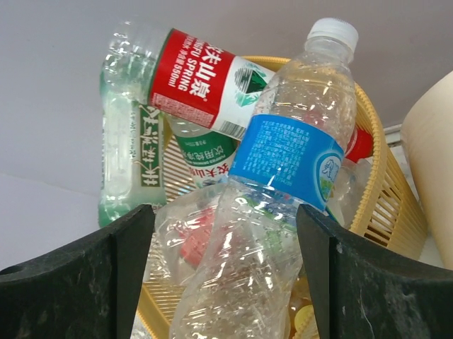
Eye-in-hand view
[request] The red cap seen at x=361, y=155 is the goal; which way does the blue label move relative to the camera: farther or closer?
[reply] farther
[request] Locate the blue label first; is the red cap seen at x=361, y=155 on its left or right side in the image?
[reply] right
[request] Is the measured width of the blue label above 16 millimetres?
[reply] yes
